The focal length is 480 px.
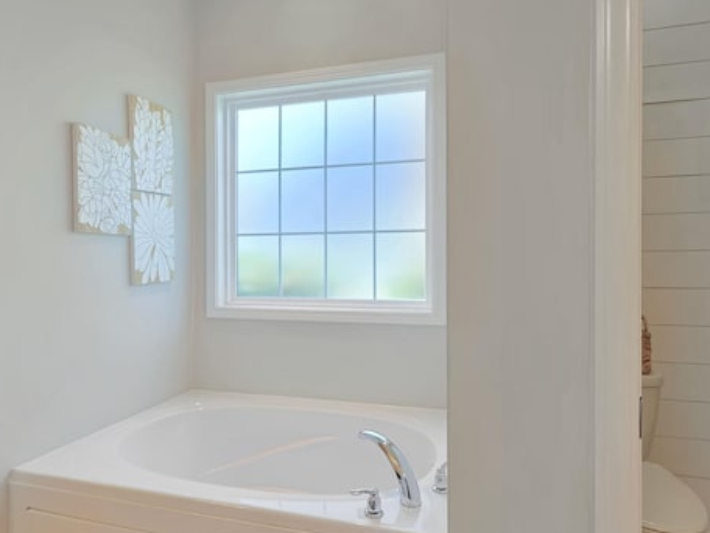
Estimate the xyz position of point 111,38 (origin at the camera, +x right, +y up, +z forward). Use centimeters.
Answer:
(-109, 102, 215)

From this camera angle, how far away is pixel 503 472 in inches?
38.8

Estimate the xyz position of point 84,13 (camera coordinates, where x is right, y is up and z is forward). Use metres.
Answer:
(-1.12, 1.05, 1.99)

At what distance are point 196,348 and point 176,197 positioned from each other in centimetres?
86

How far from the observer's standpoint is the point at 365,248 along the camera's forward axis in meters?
2.59

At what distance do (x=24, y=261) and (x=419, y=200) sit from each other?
1753 mm

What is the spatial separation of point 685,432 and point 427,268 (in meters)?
1.33

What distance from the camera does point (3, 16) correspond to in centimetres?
164

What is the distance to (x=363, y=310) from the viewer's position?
8.12ft

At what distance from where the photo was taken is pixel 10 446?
1.65 metres

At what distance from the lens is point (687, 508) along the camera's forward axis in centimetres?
152

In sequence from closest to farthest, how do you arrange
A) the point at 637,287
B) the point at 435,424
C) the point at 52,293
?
the point at 637,287
the point at 52,293
the point at 435,424

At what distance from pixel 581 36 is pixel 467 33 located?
0.22 m

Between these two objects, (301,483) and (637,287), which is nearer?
(637,287)

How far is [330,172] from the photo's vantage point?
266 centimetres

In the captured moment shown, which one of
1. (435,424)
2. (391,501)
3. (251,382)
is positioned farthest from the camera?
(251,382)

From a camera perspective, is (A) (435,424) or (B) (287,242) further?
(B) (287,242)

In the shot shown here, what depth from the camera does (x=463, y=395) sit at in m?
1.01

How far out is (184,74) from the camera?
2.66 m

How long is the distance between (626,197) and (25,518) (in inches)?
80.3

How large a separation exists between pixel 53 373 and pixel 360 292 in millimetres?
1445

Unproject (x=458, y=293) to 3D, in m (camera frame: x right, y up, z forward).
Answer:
(0.22, -0.06, 1.02)

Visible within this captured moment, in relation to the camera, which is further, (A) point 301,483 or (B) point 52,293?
(A) point 301,483
